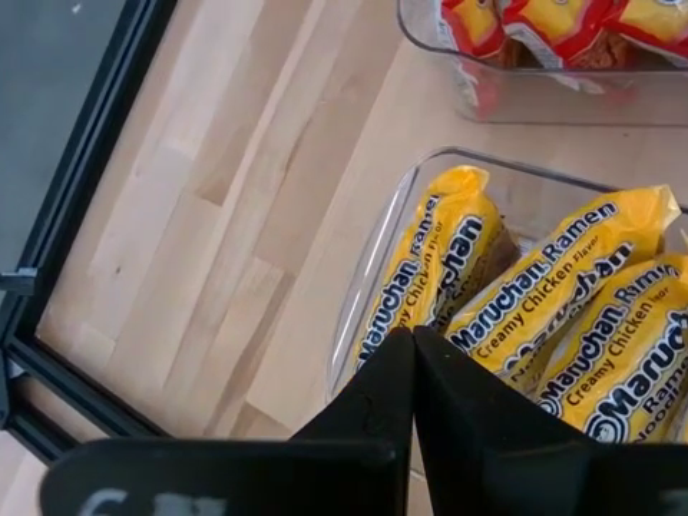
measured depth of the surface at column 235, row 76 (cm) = 41.7
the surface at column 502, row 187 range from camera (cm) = 31.7
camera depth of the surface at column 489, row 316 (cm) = 23.5
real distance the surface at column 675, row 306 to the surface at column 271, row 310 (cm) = 26.8
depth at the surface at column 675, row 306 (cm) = 22.3
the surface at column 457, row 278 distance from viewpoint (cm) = 23.1
